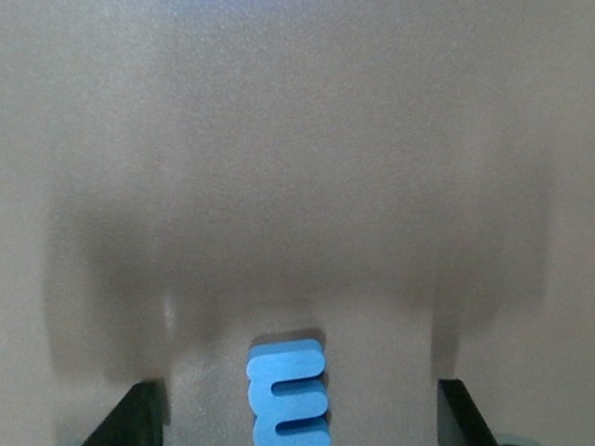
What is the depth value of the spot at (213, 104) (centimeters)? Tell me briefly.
It's roughly 13.8 cm from the lens.
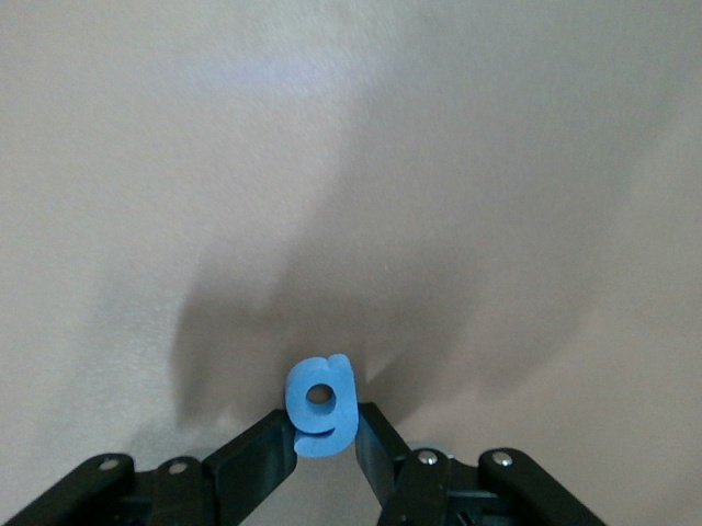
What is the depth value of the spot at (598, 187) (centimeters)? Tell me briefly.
It's roughly 15.1 cm from the lens.
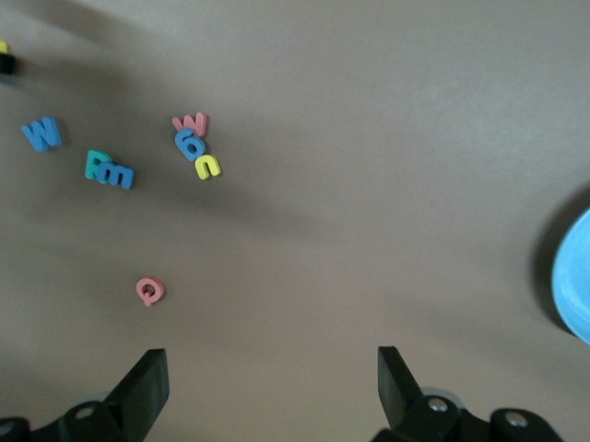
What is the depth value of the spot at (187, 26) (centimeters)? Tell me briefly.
It's roughly 35.6 cm from the lens.
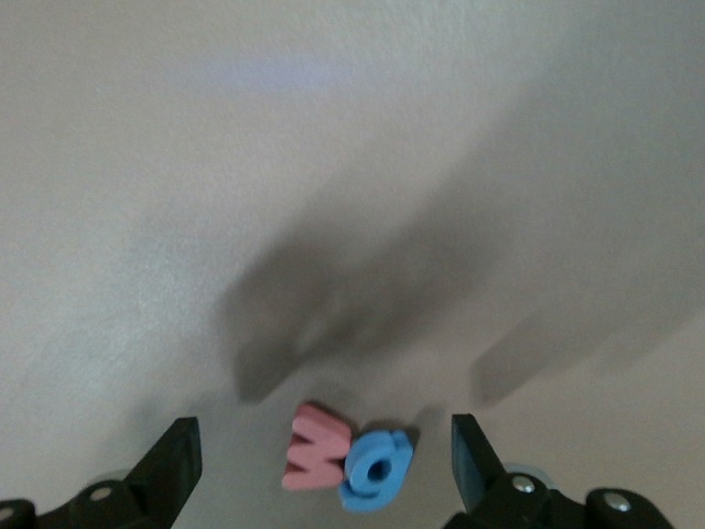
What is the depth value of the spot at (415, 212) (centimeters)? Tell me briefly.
It's roughly 14.4 cm from the lens.
